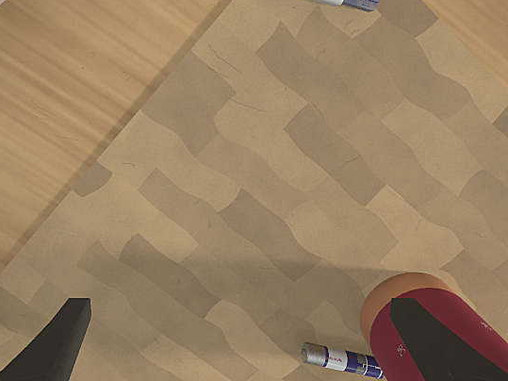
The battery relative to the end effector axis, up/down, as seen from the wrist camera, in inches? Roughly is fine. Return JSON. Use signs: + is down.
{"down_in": 4}
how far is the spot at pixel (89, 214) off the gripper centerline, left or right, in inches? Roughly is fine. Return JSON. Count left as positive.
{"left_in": 3}
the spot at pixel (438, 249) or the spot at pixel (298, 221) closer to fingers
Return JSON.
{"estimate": "spot at pixel (298, 221)"}
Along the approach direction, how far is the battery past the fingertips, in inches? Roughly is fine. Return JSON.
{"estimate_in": 3}
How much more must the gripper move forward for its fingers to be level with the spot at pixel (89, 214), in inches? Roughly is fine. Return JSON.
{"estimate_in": 4}
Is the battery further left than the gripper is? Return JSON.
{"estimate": false}
